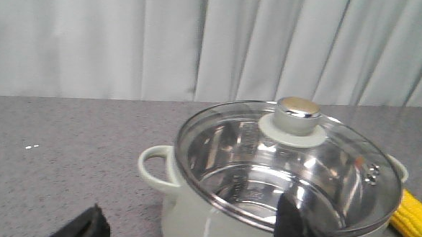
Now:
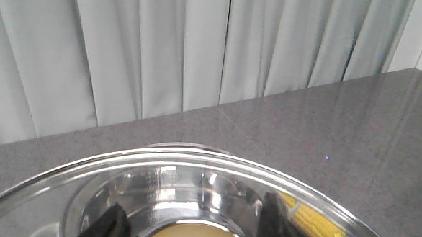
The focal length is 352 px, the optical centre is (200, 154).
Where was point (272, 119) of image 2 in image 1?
[365, 127]
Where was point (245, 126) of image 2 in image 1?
hidden
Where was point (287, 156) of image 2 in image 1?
hidden
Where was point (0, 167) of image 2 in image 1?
[107, 116]
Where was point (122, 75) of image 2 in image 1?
[228, 55]
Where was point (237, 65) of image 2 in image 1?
[337, 67]
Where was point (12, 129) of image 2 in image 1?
[122, 87]
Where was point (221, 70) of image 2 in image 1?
[320, 70]
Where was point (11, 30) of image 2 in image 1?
out of view
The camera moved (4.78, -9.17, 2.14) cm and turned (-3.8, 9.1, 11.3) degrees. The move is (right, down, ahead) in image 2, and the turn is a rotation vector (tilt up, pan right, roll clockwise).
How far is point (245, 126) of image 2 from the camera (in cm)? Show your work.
In image 1: hidden, so can't triangulate
Depth ≈ 76.2 cm
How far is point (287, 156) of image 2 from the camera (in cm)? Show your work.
In image 1: hidden, so can't triangulate
Depth ≈ 68.1 cm
